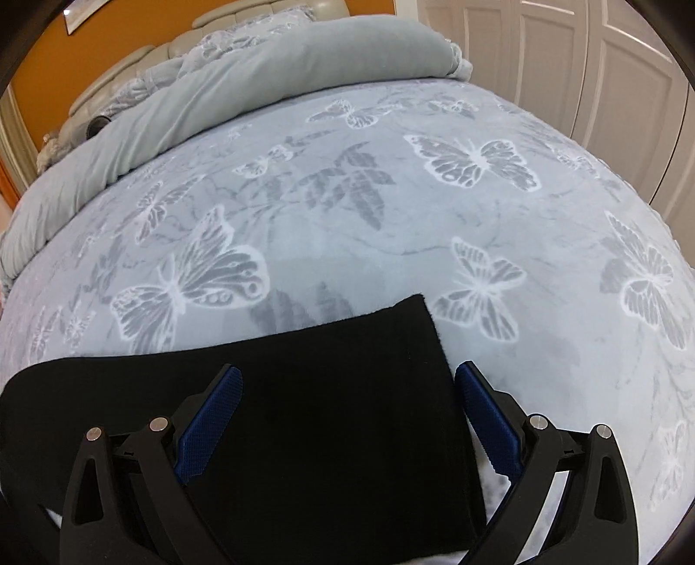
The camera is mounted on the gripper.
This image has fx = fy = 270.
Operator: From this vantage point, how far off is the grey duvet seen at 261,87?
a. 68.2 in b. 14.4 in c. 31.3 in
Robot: b. 14.4 in
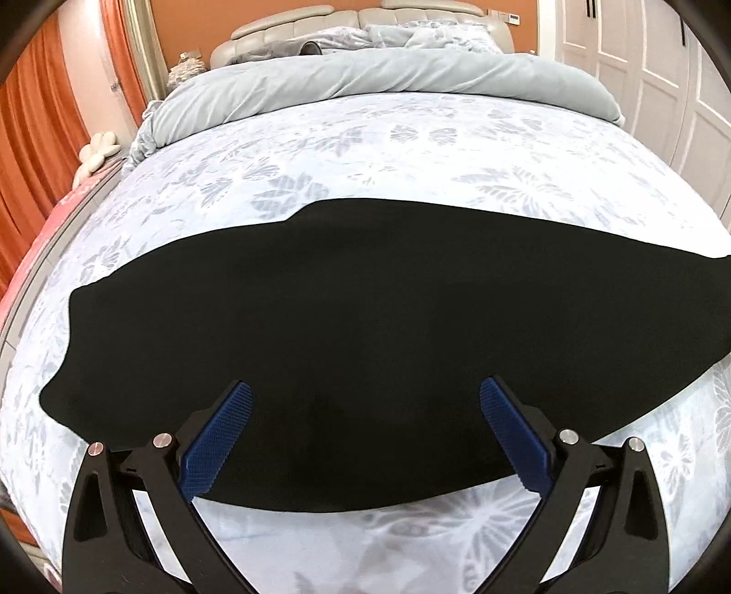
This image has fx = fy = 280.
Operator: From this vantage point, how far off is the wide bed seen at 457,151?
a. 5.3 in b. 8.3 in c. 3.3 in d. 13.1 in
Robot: d. 13.1 in
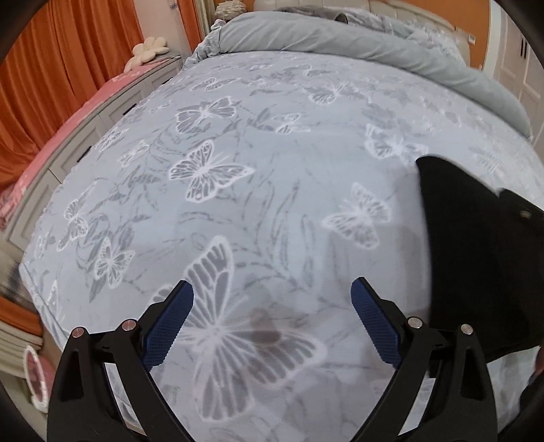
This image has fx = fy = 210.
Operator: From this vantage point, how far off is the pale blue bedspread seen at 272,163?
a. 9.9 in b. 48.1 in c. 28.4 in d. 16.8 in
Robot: a. 9.9 in
